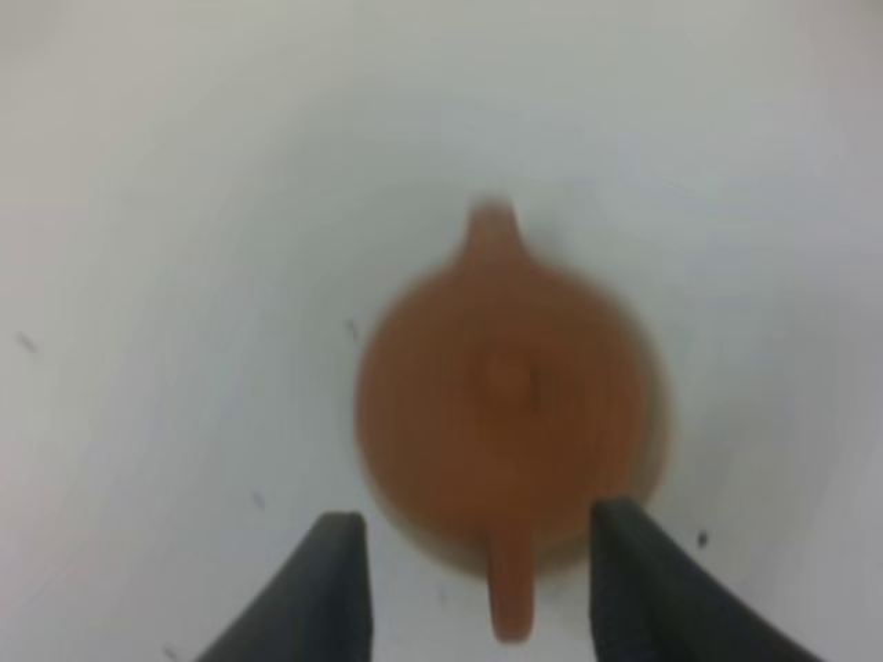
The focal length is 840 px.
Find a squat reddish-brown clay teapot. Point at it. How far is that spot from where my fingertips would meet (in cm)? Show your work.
Where the fingertips would meet: pixel (461, 541), depth ~ 12.0 cm
Squat reddish-brown clay teapot: pixel (501, 417), depth ~ 27.1 cm
Forward = object depth - fingertip depth = 27.1 - 12.0 = 15.1 cm
Right of the fingertips ~ 1.6 cm
Down from the fingertips ~ -0.2 cm
Straight-line distance = sqrt(forward**2 + right**2 + down**2) = sqrt(15.1**2 + 1.6**2 + (-0.2)**2) = 15.2 cm
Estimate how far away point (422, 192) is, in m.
0.301
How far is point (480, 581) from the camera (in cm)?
27.4
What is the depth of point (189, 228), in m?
0.305
